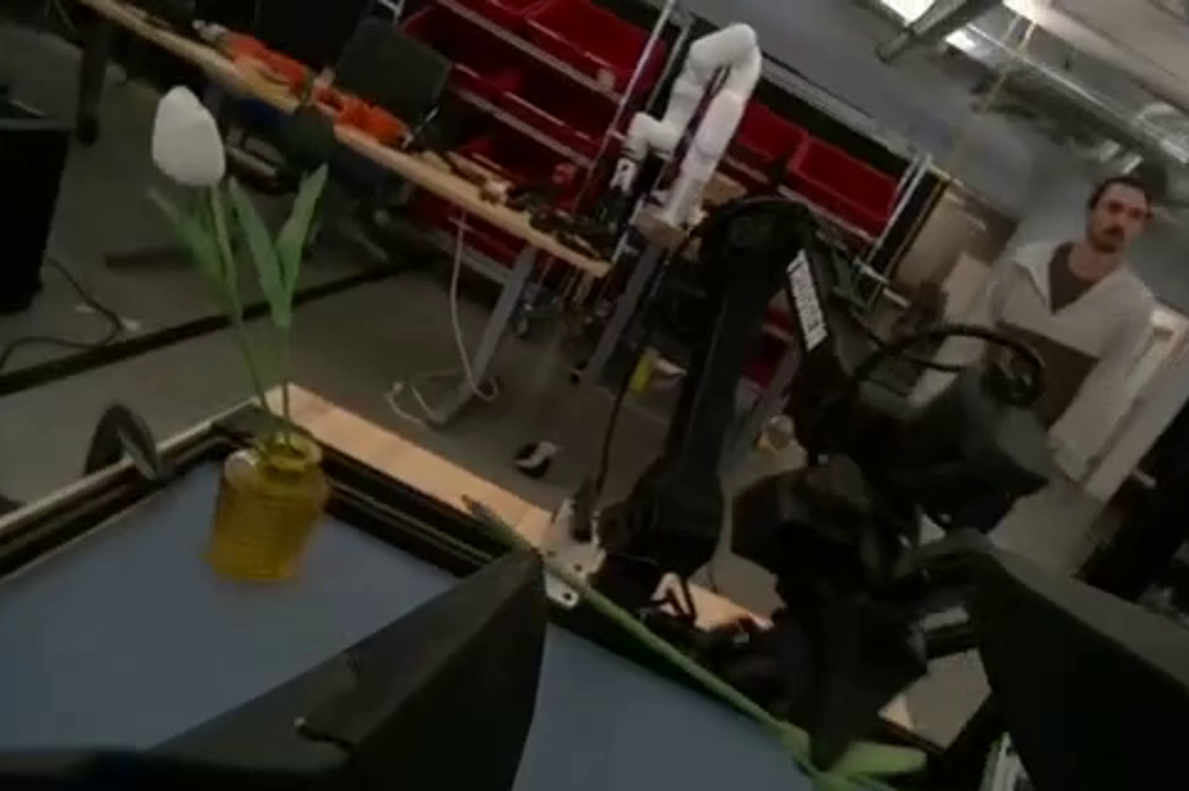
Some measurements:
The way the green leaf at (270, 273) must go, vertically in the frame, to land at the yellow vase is down.
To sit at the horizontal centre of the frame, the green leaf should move right.
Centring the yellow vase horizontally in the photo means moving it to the right.
